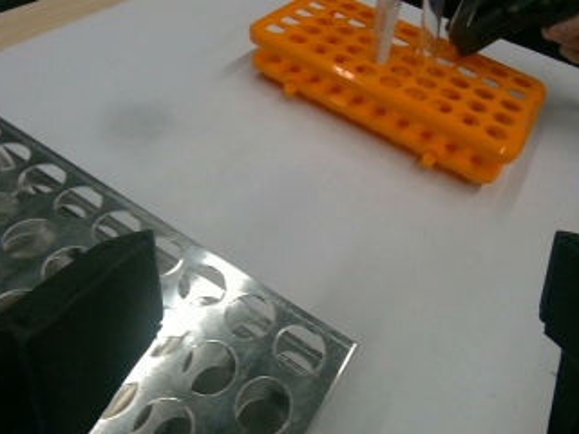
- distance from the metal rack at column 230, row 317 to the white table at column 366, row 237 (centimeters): 14.4
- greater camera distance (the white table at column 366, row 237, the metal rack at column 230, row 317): white table
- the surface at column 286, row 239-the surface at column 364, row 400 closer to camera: surface at column 364, row 400
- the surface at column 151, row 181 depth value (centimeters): 28.5
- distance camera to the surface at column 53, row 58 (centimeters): 36.3
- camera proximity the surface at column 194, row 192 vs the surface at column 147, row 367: surface at column 147, row 367
